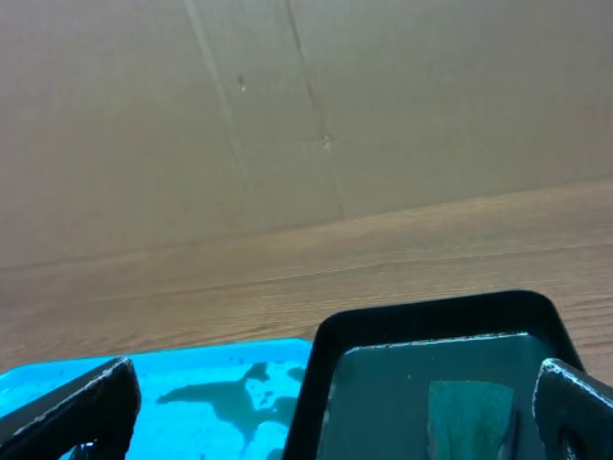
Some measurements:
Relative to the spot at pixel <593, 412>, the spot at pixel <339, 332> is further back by 29.3 cm.
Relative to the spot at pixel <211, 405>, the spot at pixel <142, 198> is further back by 38.9 cm.
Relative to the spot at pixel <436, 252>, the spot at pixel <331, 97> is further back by 9.7 cm.
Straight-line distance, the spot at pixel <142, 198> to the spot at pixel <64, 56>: 24.8 cm.
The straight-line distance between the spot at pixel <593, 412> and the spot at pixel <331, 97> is 56.4 cm.
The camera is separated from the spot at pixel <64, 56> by 67.1 cm.
